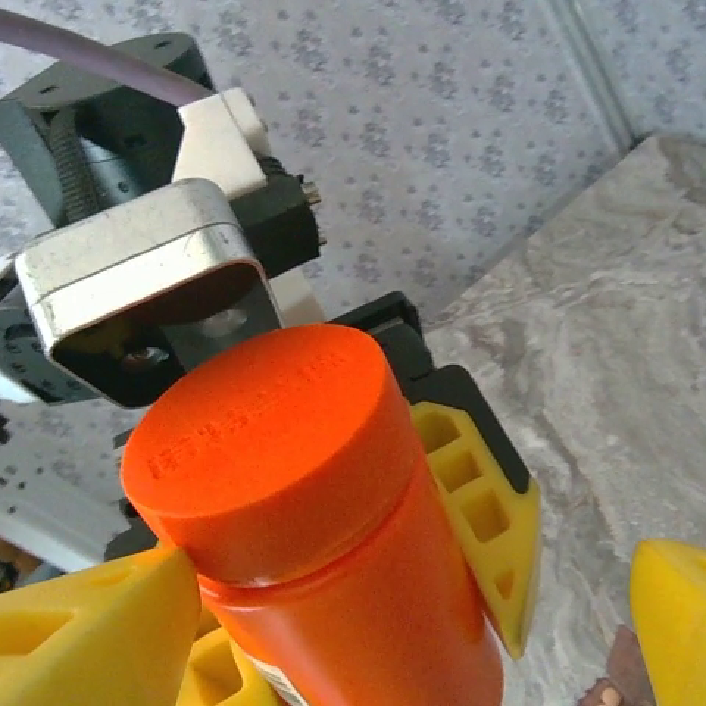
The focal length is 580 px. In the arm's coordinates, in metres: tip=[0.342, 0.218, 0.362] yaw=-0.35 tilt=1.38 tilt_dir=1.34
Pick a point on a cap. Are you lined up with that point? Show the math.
Cap: at (266, 427)
Where the gripper would land if lowered straight down: (414, 571)
Offset right in the image ≈ -0.008 m
Offset up in the image ≈ 0.012 m
Image right, in the arm's axes = (cos(yaw), sin(yaw)) = (cos(-0.35), sin(-0.35)) = (0.939, -0.343)
Image up, in the arm's axes = (-sin(yaw), cos(yaw)) = (0.343, 0.939)
Move = offset right * image right + offset up * image up = -0.008 * (0.939, -0.343) + 0.012 * (0.343, 0.939) = (-0.003, 0.014) m
New position = tip + move = (0.342, 0.218) + (-0.003, 0.014) = (0.339, 0.232) m
Distance to move = sqrt((-0.003)^2 + 0.014^2) = 0.014 m
Lined up (within 0.02 m)? 0.014 < 0.02, so yes
